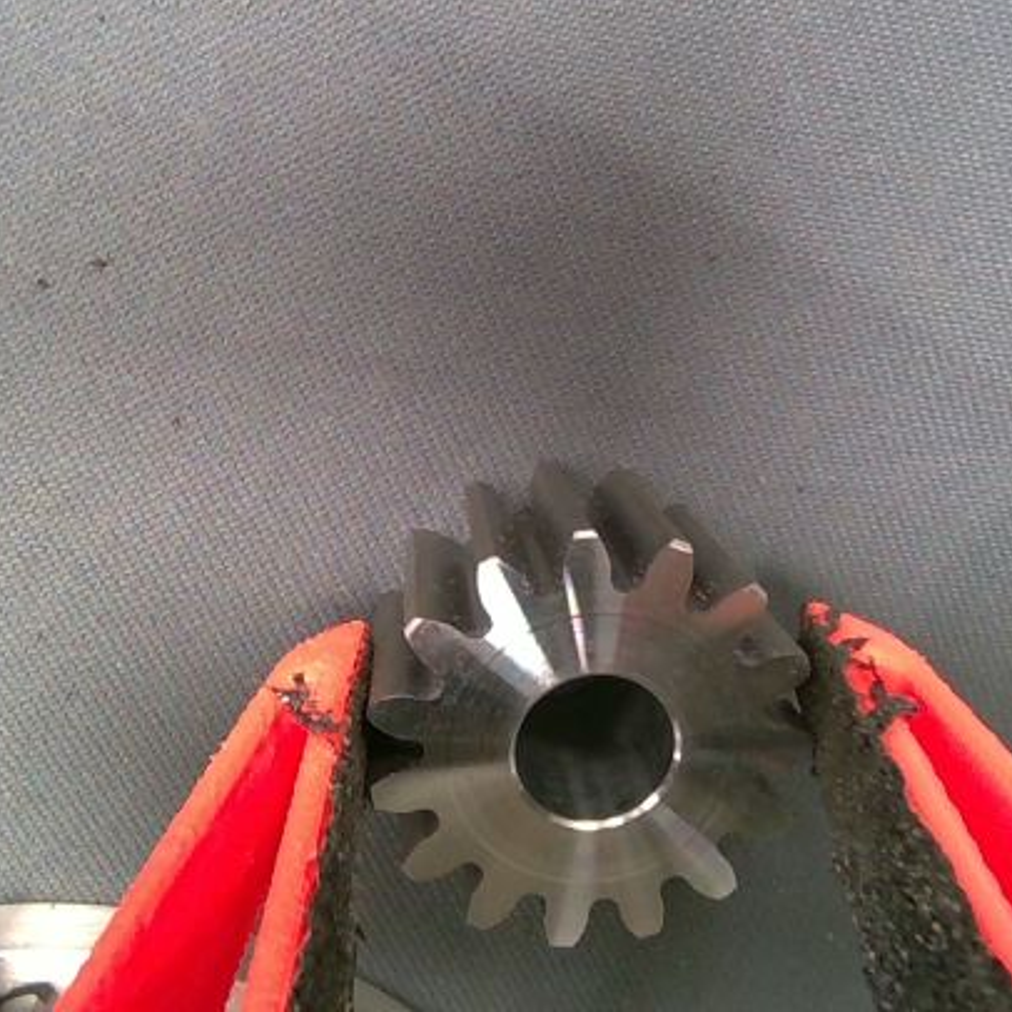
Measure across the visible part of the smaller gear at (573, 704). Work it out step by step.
Real size: about 3.9 cm
Endpoints: (370, 704), (791, 704)
Size in the image = 791 - 370 = 421 px
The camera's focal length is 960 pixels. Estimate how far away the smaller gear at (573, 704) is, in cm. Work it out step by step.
Depth = focal length * real size / size in the image = 960 * 3.9 / 421 = 8.9 cm
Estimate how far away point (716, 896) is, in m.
0.095
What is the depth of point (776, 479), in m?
0.116
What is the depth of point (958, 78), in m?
0.110
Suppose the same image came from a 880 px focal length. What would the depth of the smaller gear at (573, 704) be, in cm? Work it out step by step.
Depth = focal length * real size / size in the image = 880 * 3.9 / 421 = 8.2 cm
